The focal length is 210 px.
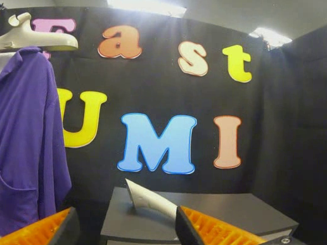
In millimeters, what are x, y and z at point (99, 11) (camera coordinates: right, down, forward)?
(-331, -726, 979)

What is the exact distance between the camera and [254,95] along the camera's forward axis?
1.092 metres

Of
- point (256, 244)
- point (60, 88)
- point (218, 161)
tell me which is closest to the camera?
point (256, 244)

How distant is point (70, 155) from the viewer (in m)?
0.830

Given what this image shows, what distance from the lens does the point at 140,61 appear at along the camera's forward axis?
3.190 ft

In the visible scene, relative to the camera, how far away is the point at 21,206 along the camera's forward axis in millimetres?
336

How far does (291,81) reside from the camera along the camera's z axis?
1041mm

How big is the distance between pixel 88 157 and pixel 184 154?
430 millimetres

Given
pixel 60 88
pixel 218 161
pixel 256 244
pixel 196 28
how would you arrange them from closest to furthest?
1. pixel 256 244
2. pixel 60 88
3. pixel 218 161
4. pixel 196 28

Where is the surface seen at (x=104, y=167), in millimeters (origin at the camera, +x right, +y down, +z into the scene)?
(-251, 229, 854)

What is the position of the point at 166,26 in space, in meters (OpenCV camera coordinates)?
(0.040, -0.614, 1.048)

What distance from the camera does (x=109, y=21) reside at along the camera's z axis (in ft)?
3.212

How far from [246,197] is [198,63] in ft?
2.511

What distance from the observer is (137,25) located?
3.314ft

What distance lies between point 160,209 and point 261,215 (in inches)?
12.58

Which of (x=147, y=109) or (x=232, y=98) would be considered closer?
(x=147, y=109)

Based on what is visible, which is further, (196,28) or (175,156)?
(196,28)

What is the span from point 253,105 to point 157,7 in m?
2.218

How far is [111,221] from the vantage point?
1.334 ft

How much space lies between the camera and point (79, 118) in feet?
2.840

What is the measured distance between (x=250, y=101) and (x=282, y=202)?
0.662 m

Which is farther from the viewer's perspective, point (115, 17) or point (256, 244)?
point (115, 17)

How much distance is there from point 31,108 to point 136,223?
37.7 centimetres
